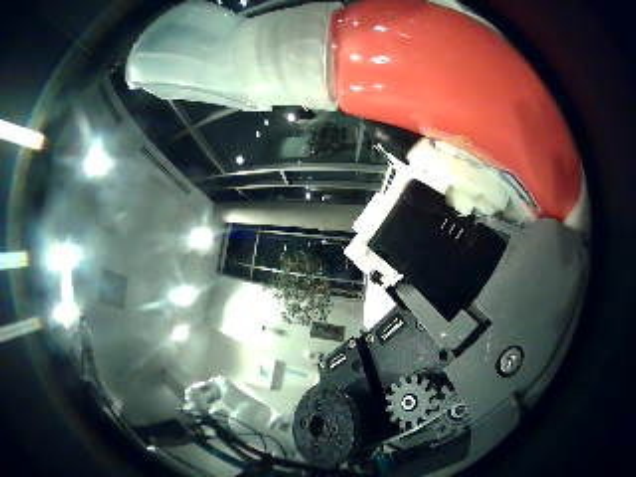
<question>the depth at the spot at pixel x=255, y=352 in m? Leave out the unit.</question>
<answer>2.85</answer>
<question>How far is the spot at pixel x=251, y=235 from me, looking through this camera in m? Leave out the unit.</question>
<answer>4.25</answer>
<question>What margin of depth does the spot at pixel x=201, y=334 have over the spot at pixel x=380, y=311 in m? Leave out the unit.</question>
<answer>2.18</answer>
